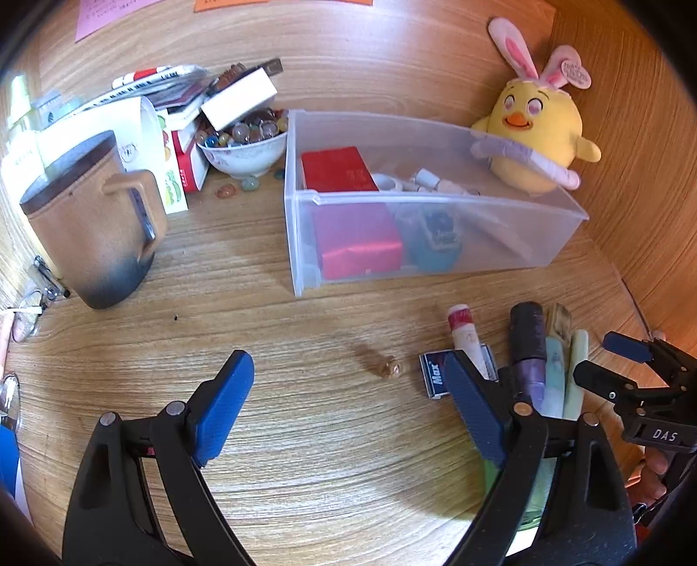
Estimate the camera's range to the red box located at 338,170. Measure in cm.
~21.4 centimeters
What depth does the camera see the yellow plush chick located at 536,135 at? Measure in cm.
~23.5 centimeters
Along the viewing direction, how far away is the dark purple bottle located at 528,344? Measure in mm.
~138 millimeters
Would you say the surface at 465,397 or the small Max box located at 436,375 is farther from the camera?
The small Max box located at 436,375
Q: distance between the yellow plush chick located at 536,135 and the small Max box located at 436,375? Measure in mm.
~313 millimeters
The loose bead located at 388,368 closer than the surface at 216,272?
Yes
